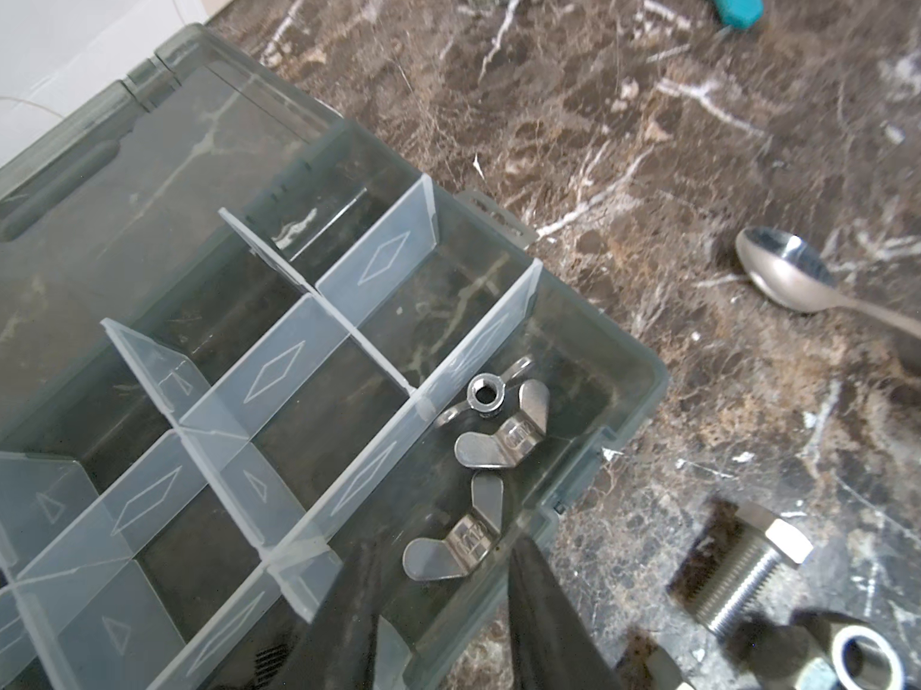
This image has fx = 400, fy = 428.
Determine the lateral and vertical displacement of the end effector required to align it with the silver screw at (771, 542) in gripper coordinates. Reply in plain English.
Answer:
Shift 129 millimetres to the right and 50 millimetres down.
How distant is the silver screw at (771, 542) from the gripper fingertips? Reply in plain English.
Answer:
roughly 144 millimetres
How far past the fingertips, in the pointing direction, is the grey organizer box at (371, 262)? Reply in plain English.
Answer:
Roughly 125 millimetres.
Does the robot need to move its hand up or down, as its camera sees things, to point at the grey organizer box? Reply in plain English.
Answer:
I'd say up.
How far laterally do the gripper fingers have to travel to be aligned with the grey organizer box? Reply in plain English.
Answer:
33 millimetres to the left, roughly.
